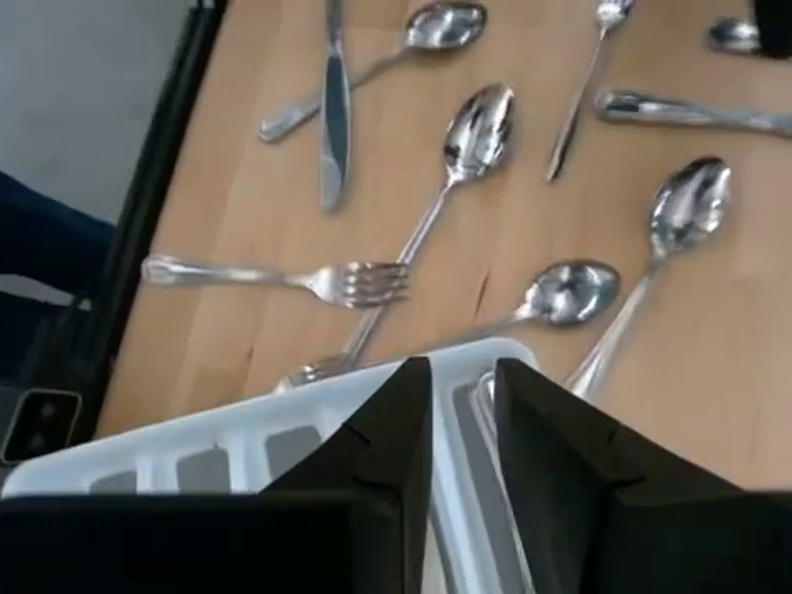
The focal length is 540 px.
Question: Approach-axis distance from fingertips to the silver spoon at (731,33), please.
Options: 17.7 centimetres | 29.1 centimetres
Answer: 29.1 centimetres

Question: how far is the knife at (335,146) away from the gripper tips
Options: 29.0 centimetres | 83.3 centimetres | 49.2 centimetres
Answer: 29.0 centimetres

Question: how much do we translate the arm in the plane normal to the approach direction to target the silver spoon at (731,33)
Options: right by 19.9 centimetres and up by 9.4 centimetres | right by 19.9 centimetres and down by 9.4 centimetres | left by 19.9 centimetres and down by 9.4 centimetres | left by 19.9 centimetres and up by 9.4 centimetres
Answer: right by 19.9 centimetres and up by 9.4 centimetres

Question: Which way must you shift to be aligned with the silver fork at (357,286): left or right?
Options: left | right
Answer: left

Question: The silver fork at (357,286): how far in front of the fingers, along the direction the hand points?
Options: 22.8 centimetres | 36.0 centimetres
Answer: 22.8 centimetres

